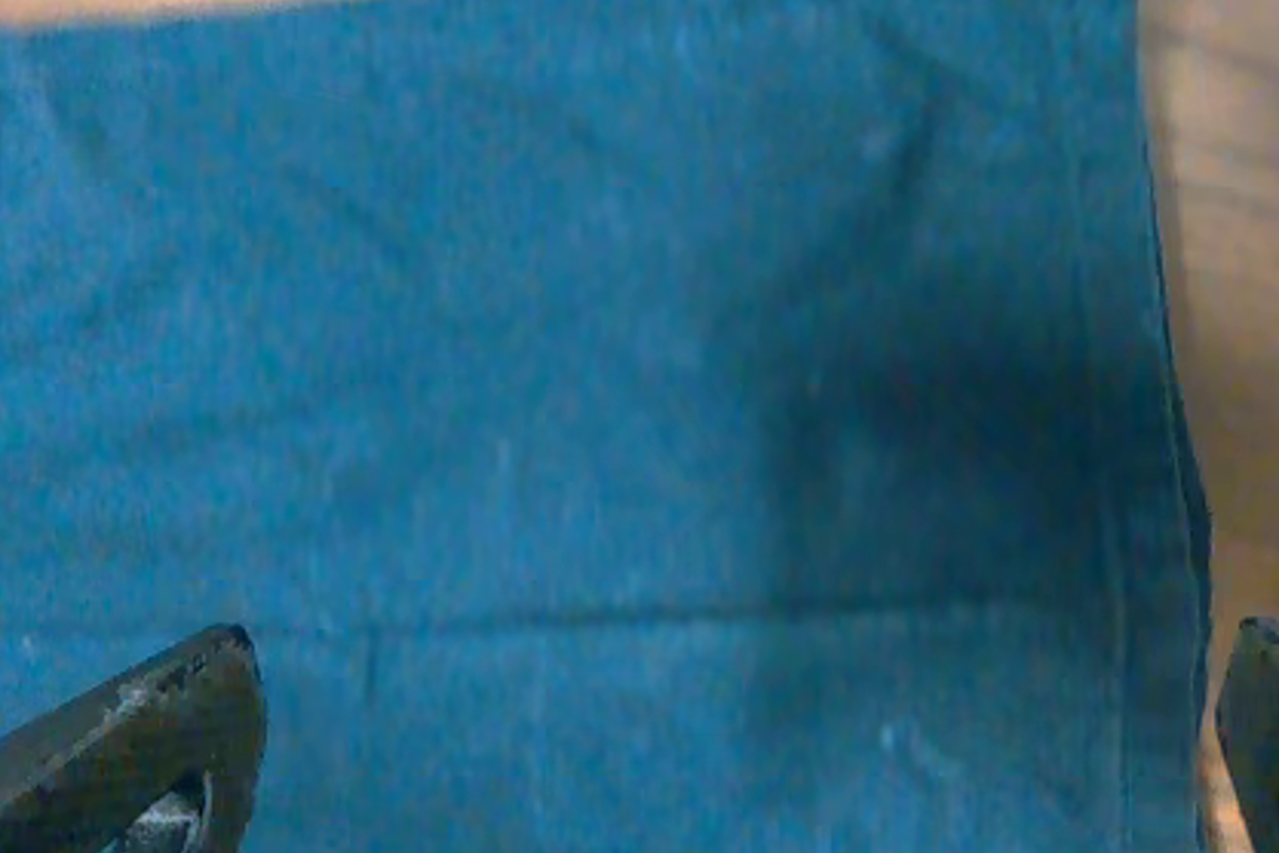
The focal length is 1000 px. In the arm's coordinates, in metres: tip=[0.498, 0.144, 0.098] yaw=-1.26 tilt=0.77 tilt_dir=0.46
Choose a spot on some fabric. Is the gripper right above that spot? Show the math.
Fabric: at (529, 335)
Spot straight below the gripper: (811, 694)
Gap right in the image ≈ -0.062 m
Gap up in the image ≈ 0.076 m
Image right, in the arm's axes = (cos(yaw), sin(yaw)) = (cos(-1.26), sin(-1.26)) = (0.306, -0.952)
Image up, in the arm's axes = (-sin(yaw), cos(yaw)) = (0.952, 0.306)
Move = gap right * image right + gap up * image up = -0.062 * (0.306, -0.952) + 0.076 * (0.952, 0.306) = (0.053, 0.082) m
Target = tip + move = (0.498, 0.144) + (0.053, 0.082) = (0.551, 0.226) m
Length of the move = sqrt(0.053^2 + 0.082^2) = 0.098 m
Lined up (within 0.02 m)? 0.098 >= 0.02, so no
